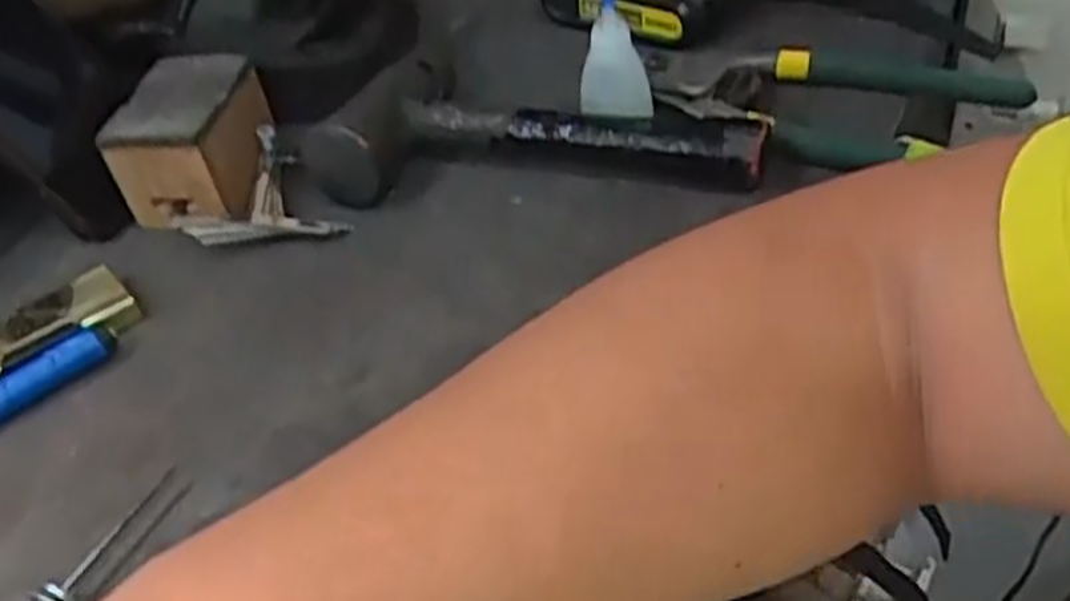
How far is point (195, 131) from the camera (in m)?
0.48
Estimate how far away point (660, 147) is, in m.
0.49
